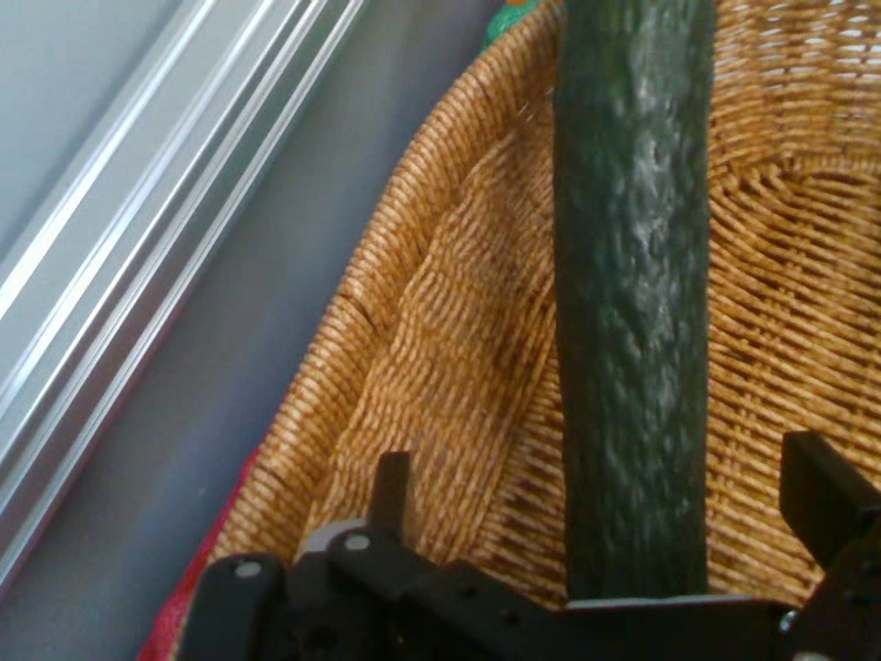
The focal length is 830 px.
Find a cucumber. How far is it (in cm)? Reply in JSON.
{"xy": [635, 75], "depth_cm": 18.5}
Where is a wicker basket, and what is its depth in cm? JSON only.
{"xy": [430, 361], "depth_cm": 23.5}
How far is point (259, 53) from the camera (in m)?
0.33
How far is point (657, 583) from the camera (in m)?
0.18
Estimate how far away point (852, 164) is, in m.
0.26
